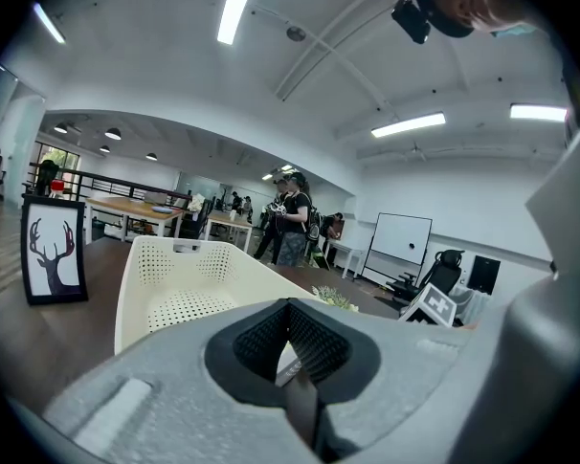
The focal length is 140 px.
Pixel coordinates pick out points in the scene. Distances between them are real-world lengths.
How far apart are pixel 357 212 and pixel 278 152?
2.521 metres

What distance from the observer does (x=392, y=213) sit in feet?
9.594

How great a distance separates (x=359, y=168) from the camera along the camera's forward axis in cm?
355.7

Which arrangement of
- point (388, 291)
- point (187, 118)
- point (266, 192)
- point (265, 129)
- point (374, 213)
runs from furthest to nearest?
point (266, 192)
point (374, 213)
point (388, 291)
point (265, 129)
point (187, 118)

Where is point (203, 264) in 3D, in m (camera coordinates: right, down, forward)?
(-0.239, 0.092, 0.363)

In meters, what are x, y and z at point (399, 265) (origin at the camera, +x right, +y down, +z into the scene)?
(2.331, 0.727, 2.631)

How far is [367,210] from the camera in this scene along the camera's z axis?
3478mm

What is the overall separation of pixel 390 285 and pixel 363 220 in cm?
241.5

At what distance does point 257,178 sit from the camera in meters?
4.892

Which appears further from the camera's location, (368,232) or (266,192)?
(266,192)

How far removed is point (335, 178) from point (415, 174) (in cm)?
189.2

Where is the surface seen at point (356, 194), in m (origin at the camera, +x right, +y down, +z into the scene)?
(1.793, -1.001, 3.631)

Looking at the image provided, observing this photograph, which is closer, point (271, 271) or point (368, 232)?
point (271, 271)

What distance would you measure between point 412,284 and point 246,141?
165.38 inches

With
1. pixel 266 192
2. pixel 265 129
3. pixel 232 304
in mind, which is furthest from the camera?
pixel 266 192

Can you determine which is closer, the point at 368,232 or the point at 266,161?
the point at 368,232

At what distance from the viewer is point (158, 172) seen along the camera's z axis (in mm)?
3472

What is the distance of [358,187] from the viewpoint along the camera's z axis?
3627 mm

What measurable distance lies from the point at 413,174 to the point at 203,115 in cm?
439.6

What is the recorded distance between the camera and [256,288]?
32.0 centimetres

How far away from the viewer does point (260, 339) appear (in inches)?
2.92

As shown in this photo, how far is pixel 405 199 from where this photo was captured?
270.6cm

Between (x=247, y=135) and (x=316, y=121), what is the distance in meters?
1.649
